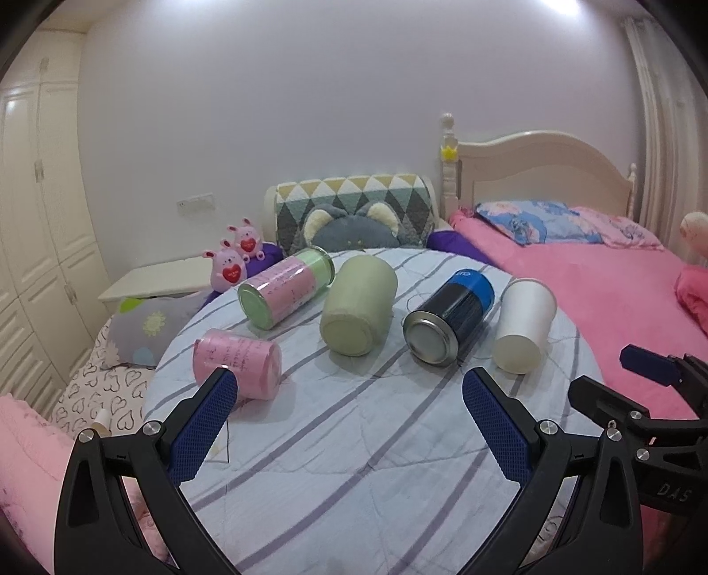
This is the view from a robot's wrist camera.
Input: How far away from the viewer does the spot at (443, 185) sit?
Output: about 47.6 in
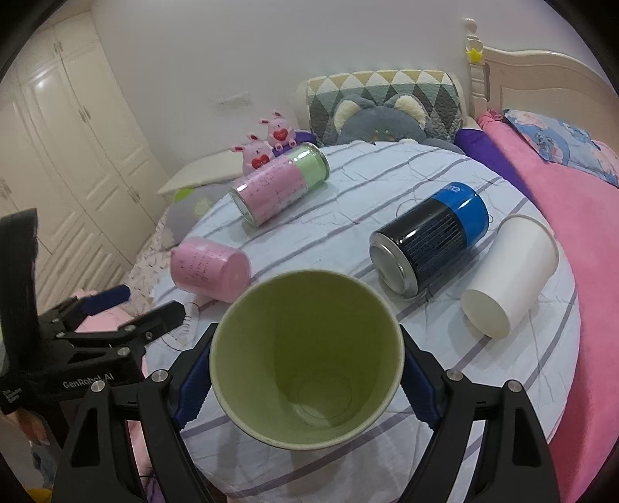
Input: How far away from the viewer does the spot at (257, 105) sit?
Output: about 44.1 in
